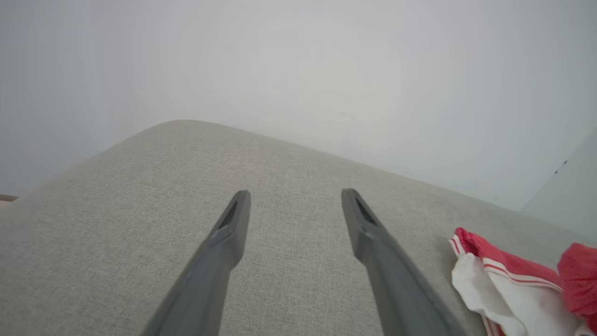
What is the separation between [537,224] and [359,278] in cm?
35.9

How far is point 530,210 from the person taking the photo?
2.236ft

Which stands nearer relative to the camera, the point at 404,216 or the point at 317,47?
the point at 404,216

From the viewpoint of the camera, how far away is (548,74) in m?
0.51

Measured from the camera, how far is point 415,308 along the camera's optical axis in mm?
54

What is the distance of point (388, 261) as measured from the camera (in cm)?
6.4

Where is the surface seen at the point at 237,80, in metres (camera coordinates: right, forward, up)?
(-0.156, 0.587, 0.204)

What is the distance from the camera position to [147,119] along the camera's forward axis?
66.3 centimetres

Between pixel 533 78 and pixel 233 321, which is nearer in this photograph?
pixel 233 321

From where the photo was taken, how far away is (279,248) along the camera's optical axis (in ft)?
0.78

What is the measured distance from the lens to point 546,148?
609 mm

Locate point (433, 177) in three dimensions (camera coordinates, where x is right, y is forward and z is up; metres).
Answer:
(0.409, 0.682, -0.056)

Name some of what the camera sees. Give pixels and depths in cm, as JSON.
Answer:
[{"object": "garment", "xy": [503, 289], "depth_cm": 21.4}]

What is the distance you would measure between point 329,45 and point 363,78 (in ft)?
0.38

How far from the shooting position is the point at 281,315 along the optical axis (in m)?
0.19

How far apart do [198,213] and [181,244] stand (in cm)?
4.2

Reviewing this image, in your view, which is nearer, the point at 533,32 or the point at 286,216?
the point at 286,216

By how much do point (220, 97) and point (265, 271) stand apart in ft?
1.69
